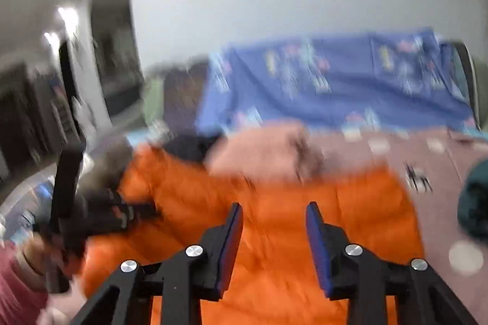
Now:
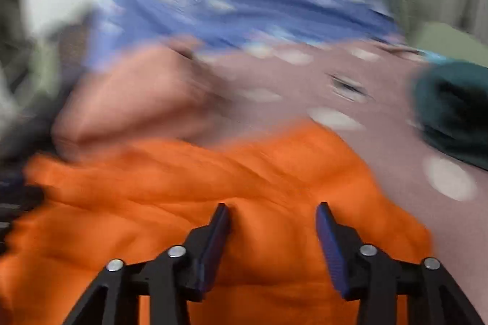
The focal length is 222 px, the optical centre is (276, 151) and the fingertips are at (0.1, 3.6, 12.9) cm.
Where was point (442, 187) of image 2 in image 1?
[455, 264]
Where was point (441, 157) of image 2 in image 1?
[465, 242]
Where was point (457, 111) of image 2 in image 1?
[482, 206]
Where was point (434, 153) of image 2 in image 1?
[462, 239]
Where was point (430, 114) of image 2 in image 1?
[462, 208]
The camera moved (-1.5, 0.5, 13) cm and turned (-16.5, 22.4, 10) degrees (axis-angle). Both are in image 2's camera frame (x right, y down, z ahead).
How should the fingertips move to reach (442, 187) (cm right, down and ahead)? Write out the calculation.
In image 1: (455, 264)
Lens distortion: too large to triangulate
Depth ≈ 19.5 cm
Right of the camera ≈ 18.6 cm
Down from the camera ≈ 4.0 cm
Offset = (right, down, depth) - fingertips = (18.6, 4.0, 19.5) - (0.1, 3.6, 12.9) = (18.5, 0.4, 6.6) cm
Between the fingers? no
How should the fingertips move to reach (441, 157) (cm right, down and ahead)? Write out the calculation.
In image 1: (465, 242)
Lens distortion: too large to triangulate
Depth ≈ 23.1 cm
Right of the camera ≈ 21.5 cm
Down from the camera ≈ 0.8 cm
Offset = (right, down, depth) - fingertips = (21.5, 0.8, 23.1) - (0.1, 3.6, 12.9) = (21.4, -2.8, 10.2) cm
Between the fingers? no
